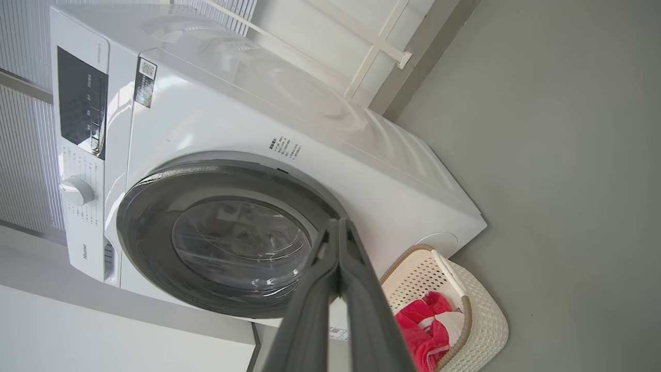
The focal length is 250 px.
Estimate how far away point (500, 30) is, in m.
0.779
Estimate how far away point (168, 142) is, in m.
0.407
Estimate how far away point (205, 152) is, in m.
0.420
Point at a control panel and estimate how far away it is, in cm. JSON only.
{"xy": [80, 103], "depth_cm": 36.6}
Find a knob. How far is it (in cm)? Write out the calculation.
Location: (78, 190)
Opposite edges: (70, 177), (83, 204)
Size in the image = √((83 − 70)² + (204 − 177)²) = 30 px
Actual size ≈ 5.3 cm
Distance from the camera = focal length × actual size ÷ size in the image = 250 × 5.3 ÷ 30 = 44.2 cm
